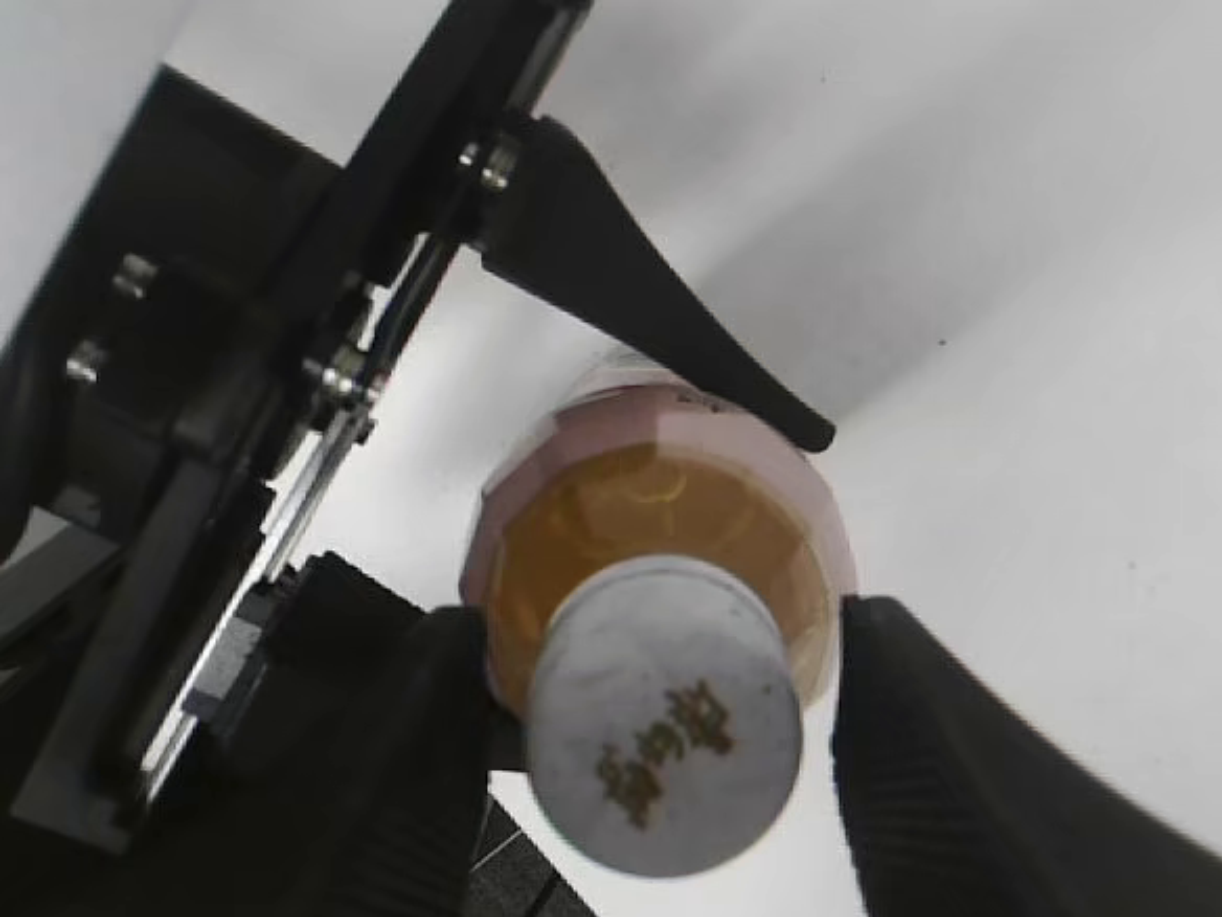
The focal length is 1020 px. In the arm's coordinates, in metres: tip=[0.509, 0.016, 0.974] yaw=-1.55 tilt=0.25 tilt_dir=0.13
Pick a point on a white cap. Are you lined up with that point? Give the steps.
White cap: at (664, 723)
Where the gripper would land: (664, 680)
Offset right in the picture ≈ 0.000 m
Offset up in the picture ≈ 0.006 m (measured in the arm's xy plane; from this camera angle, the point appears below the landing spot)
Picture right, in the arm's axes = (cos(yaw), sin(yaw)) = (cos(-1.55), sin(-1.55)) = (0.021, -1.000)
Picture up, in the arm's axes = (-sin(yaw), cos(yaw)) = (1.000, 0.021)
Move = offset right × picture right + offset up × picture up = 0.000 × (0.021, -1.000) + 0.006 × (1.000, 0.021) = (0.006, 0.000) m
Target = tip + move = (0.509, 0.016) + (0.006, 0.000) = (0.515, 0.016) m
Distance to move = √(0.006² + 0.000²) = 0.006 m
Lined up (within 0.02 m)? 0.006 < 0.02, so yes
